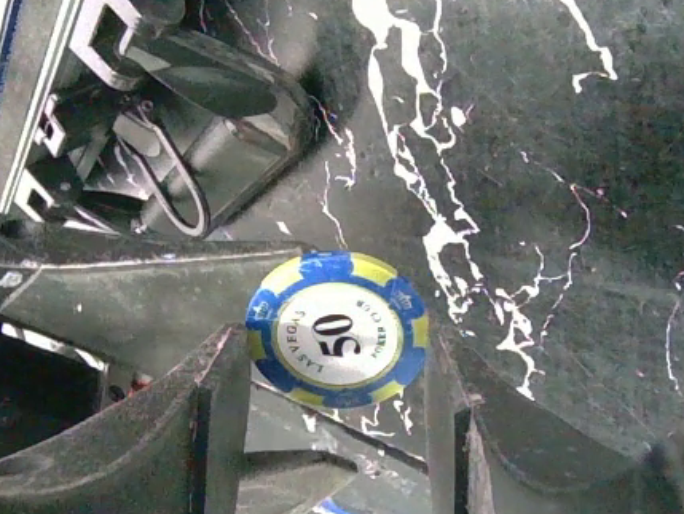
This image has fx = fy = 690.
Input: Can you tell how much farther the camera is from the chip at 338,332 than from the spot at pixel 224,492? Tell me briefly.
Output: 0.034 m, approximately.
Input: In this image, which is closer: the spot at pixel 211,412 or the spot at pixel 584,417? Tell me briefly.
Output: The nearer one is the spot at pixel 211,412.
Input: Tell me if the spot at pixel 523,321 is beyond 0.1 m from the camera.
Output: Yes.
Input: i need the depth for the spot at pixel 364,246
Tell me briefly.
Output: It's about 0.229 m away.
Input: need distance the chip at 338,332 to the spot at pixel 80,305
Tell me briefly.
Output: Around 0.077 m, point to point.
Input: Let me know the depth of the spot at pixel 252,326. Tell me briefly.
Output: 0.146 m from the camera.
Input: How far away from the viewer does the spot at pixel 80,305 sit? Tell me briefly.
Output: I'd say 0.182 m.
